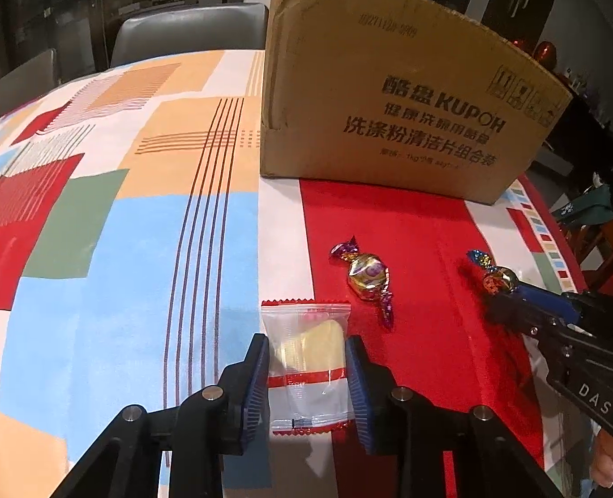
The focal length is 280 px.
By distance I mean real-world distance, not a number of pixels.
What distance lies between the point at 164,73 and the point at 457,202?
45.9cm

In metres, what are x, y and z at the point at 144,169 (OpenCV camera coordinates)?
(-0.134, -0.069, 0.194)

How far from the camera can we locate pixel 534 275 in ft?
0.638

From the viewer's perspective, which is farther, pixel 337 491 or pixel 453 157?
pixel 453 157

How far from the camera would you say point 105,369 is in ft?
0.343

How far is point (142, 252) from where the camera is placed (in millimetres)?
149

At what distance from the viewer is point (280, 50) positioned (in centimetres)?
11.9

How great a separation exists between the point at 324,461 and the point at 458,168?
22.3 cm

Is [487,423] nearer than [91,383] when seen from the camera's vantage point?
Yes

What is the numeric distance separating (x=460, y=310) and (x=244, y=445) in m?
0.156

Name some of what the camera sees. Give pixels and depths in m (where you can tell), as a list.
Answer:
- clear cracker packet [308,362]
- purple-ended candy [366,277]: 0.145 m
- tablecloth [131,237]: 0.154 m

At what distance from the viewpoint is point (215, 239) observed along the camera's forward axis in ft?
0.533

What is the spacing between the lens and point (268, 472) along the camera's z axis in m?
0.093

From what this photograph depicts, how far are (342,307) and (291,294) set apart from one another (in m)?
0.031

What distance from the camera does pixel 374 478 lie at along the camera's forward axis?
3.74 inches

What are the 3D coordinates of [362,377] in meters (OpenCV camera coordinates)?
(0.019, 0.043, 0.084)

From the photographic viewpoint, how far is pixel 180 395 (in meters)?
0.107
